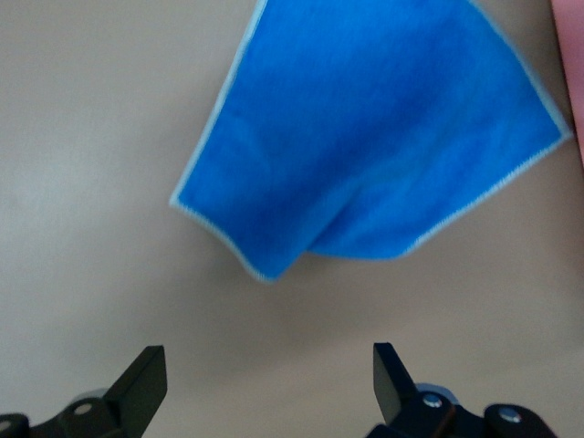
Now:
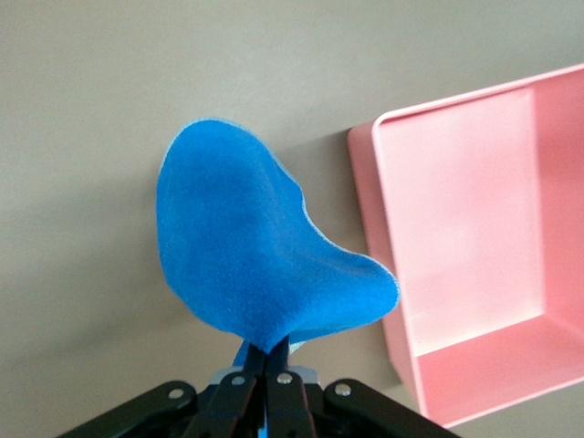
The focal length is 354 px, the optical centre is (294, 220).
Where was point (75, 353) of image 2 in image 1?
[203, 324]
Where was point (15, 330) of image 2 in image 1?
[140, 306]
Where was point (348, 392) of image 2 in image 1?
on the gripper
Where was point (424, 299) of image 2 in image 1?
out of view
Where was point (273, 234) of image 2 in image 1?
moved
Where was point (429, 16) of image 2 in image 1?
out of view
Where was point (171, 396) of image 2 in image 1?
on the gripper
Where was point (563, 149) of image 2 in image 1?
out of view
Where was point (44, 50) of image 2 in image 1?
out of view
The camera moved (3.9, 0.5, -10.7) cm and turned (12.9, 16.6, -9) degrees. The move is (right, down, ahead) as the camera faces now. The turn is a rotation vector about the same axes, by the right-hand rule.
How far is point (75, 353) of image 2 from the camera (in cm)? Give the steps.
In image 1: (203, 324)
Lens distortion: small
Without the rotation = (203, 324) rotated by (-12.9, -16.6, 9) degrees = (36, 412)
Shift in y = 412 − 353 = 59 px
Pixels from centre = 412 − 220 = 192 px
Depth = (focal length × move down − pixels from centre × move ahead) ÷ shift = (354 × 0.5 − 192 × (-10.7)) ÷ 59 = (177 − (-2054.4)) ÷ 59 = 2231.4 ÷ 59 = 37.8 cm
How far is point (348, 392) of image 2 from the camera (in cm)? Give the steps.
In image 1: it moves with the camera, so can't triangulate
Depth ≈ 10.6 cm
